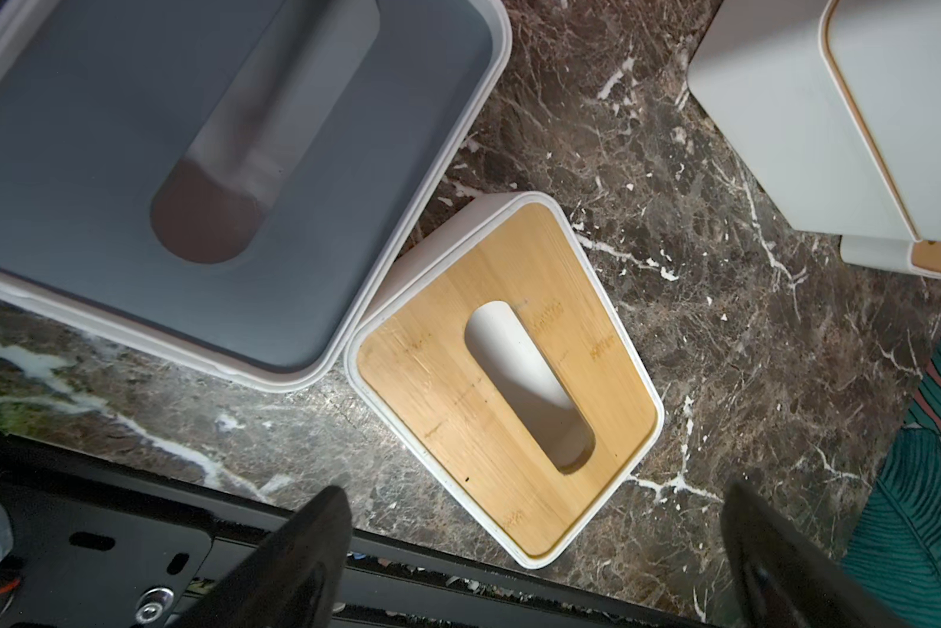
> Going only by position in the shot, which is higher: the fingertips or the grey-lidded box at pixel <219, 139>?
the grey-lidded box at pixel <219, 139>
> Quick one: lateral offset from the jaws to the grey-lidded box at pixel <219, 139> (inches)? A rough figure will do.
4 in to the left
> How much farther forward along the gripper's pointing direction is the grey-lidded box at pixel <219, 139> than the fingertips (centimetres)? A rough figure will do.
9 cm
